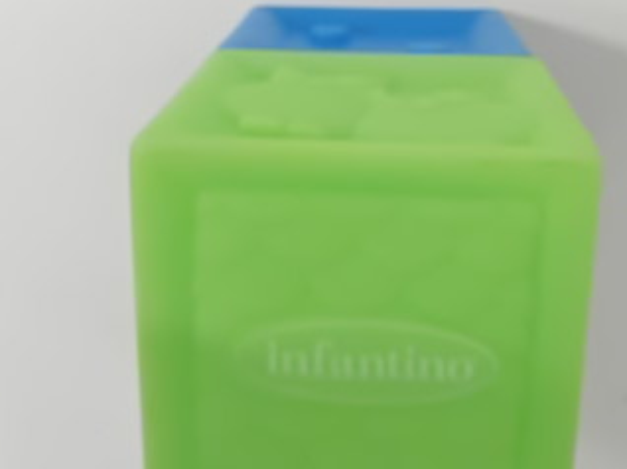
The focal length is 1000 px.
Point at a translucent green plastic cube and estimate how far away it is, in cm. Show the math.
Pixel: (363, 227)
Edge pixels: (139, 293), (587, 303)
Size in the image = sqrt((587 - 139)^2 + (303 - 293)^2) = 448 px
Physical size: about 5.2 cm
Depth = focal length * physical size / size in the image = 1000 * 5.2 / 448 = 11.6 cm
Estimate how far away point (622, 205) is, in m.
0.226
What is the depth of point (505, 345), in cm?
11.9
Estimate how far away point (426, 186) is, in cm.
11.3
